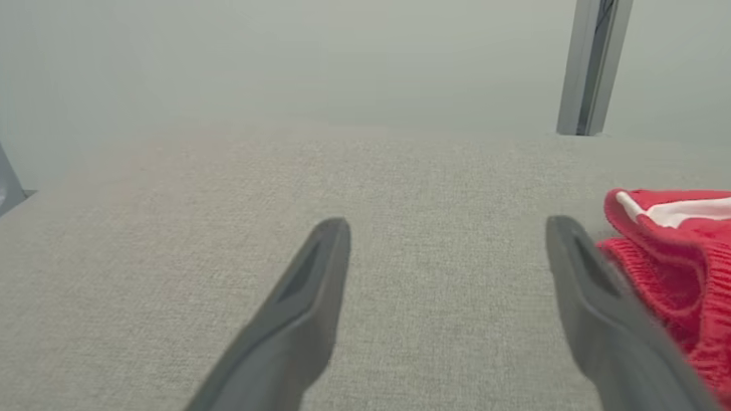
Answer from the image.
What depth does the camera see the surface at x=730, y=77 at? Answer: Roughly 59.3 centimetres.
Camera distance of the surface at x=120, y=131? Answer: That's 86.6 centimetres.
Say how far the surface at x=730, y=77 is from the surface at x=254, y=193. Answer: About 64.3 centimetres.
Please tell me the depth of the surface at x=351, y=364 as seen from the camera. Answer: Roughly 21.9 centimetres from the viewpoint.
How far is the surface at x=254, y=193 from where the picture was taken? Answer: Its depth is about 35.0 centimetres.
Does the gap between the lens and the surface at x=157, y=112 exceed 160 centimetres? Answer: no
